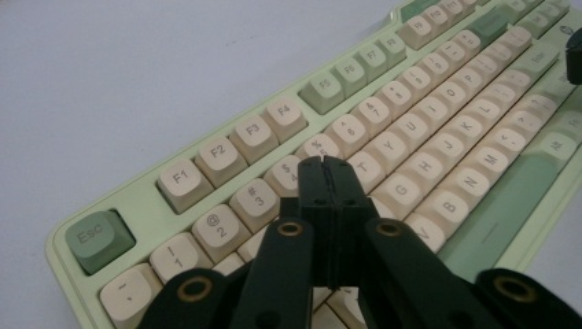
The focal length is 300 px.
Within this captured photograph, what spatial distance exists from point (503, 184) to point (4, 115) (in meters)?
0.29

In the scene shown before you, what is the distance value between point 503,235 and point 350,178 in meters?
0.09

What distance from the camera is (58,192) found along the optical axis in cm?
16.1

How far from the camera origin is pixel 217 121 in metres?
0.19

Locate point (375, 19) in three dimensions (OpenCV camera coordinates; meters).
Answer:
(0.073, -0.126, 0.257)

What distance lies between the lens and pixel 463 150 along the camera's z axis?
14.8cm

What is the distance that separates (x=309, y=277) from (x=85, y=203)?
0.499 ft

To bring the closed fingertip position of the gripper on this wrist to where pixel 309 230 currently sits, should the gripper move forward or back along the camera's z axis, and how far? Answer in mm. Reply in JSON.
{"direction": "back", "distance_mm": 44}

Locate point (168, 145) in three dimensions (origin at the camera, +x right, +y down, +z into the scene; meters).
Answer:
(-0.074, -0.011, 0.179)

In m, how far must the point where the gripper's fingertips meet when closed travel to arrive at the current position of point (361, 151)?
0.04

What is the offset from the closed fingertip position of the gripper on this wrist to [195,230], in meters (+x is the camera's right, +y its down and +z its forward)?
(-0.047, 0.019, 0.004)

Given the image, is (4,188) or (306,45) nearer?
(4,188)

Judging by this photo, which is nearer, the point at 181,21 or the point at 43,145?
the point at 43,145

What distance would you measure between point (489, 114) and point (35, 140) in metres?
0.26

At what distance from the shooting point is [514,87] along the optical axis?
17.4 cm

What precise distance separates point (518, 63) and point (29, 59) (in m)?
0.34

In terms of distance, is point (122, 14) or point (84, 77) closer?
point (84, 77)

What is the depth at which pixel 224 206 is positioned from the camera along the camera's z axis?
0.12 metres

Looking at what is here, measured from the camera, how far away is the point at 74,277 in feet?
0.36

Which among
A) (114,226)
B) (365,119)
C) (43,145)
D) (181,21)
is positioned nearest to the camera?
(114,226)

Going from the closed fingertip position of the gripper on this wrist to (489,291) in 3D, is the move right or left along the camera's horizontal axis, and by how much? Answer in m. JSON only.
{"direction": "right", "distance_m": 0.027}

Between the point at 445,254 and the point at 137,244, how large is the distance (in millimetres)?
125

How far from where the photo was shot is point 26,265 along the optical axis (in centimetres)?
14.0

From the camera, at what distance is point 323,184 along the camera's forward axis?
82 millimetres

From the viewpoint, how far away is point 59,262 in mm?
114

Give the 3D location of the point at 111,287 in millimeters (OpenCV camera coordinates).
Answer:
(-62, 43, 103)

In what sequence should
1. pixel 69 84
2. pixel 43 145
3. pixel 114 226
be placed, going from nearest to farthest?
pixel 114 226 → pixel 43 145 → pixel 69 84
